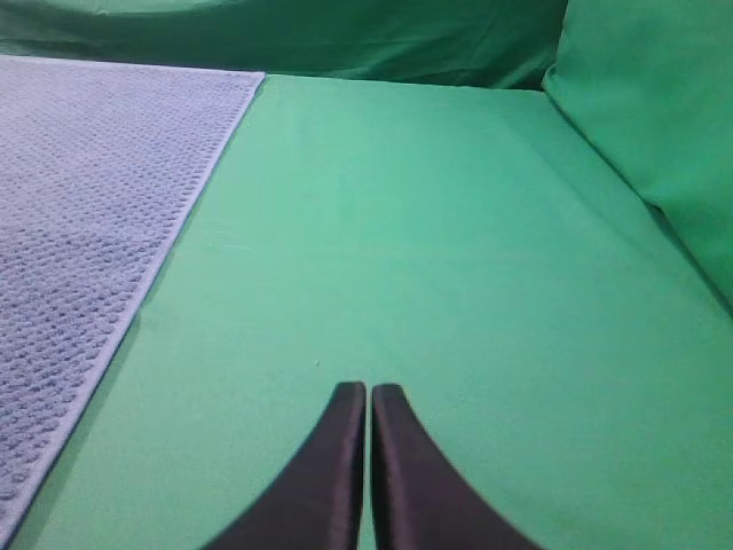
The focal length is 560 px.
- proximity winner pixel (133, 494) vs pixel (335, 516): pixel (335, 516)
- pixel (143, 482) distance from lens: 24.7 centimeters
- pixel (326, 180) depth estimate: 46.5 centimeters
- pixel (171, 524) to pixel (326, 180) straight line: 29.7 centimeters
